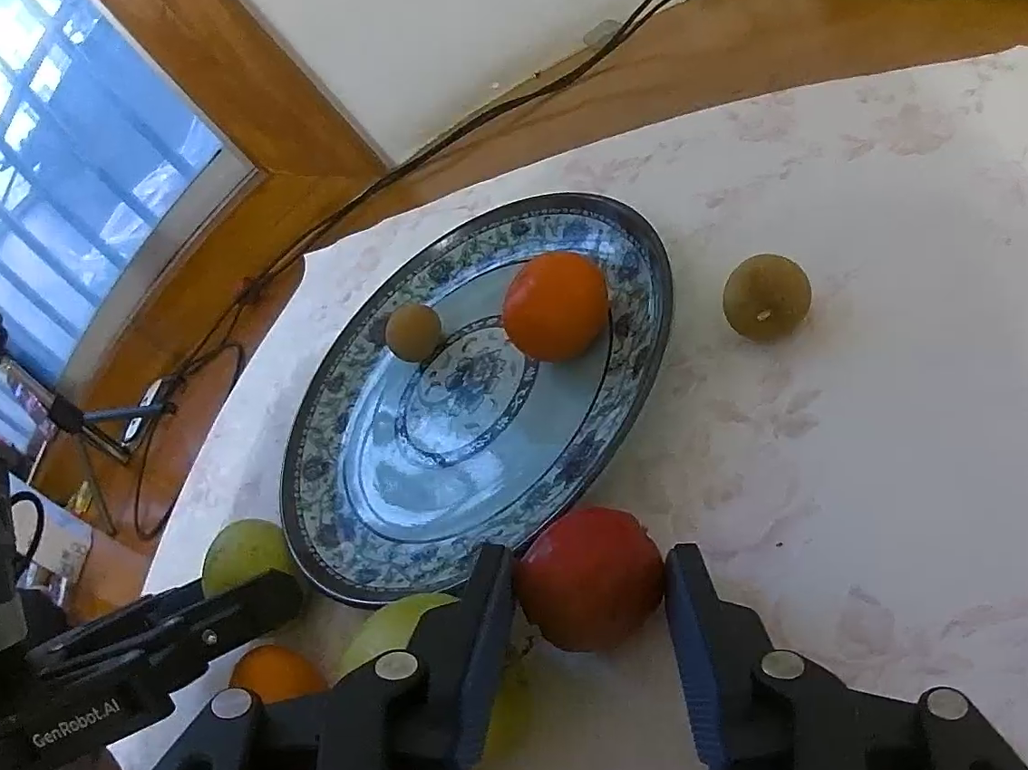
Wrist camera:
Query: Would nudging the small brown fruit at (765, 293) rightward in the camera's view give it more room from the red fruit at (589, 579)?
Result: yes
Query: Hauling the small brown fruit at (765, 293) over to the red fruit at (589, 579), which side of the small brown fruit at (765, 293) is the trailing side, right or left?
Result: right
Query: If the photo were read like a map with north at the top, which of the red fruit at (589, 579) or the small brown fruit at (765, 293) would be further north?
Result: the small brown fruit
